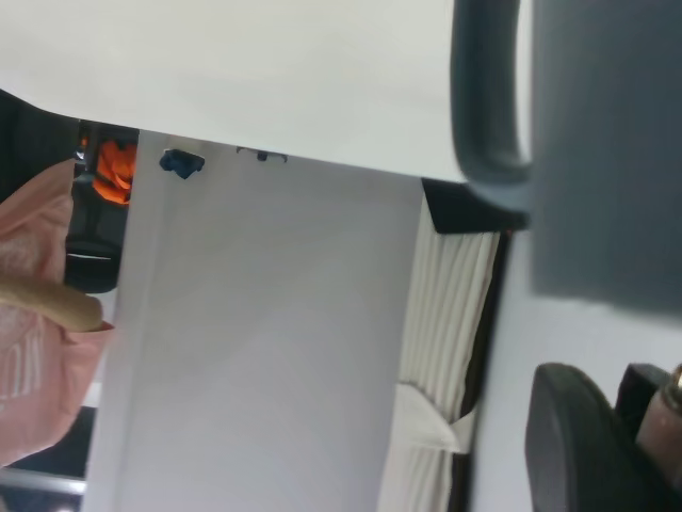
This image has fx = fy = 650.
Work out how far the spot at pixel (103, 54) is from the camera's viewpoint. I need it in meters.
approximately 0.38 meters
Camera-to-spot at pixel (407, 261) range? I need it in meters.
approximately 1.47 meters
Which one is deeper in the image, the spot at pixel (399, 127) or the spot at pixel (296, 348)?
the spot at pixel (296, 348)
distance from camera to the spot at pixel (124, 341)? I need it in meters.
approximately 1.48 meters
What distance separates the spot at pixel (263, 431) from the camera? I need it in meters.
approximately 1.48 meters
What's the distance to the spot at pixel (95, 469) from the camera position? I need it in meters.
approximately 1.48 meters
